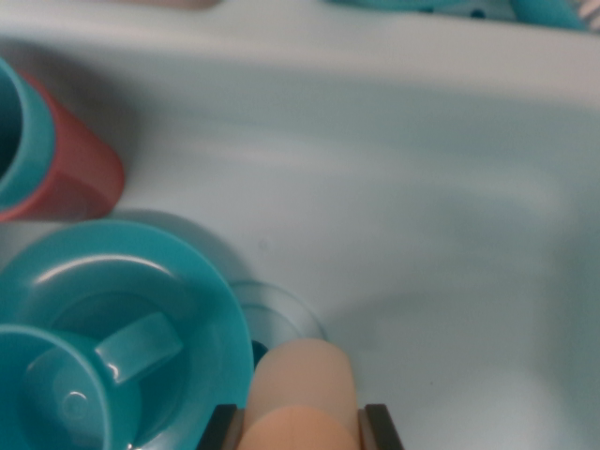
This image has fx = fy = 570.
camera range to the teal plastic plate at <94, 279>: 20 cm
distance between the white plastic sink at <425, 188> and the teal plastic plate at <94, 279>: 12 cm
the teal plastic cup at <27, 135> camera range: 14 cm
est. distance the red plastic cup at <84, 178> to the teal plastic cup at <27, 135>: 4 cm
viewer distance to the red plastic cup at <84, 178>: 17 cm
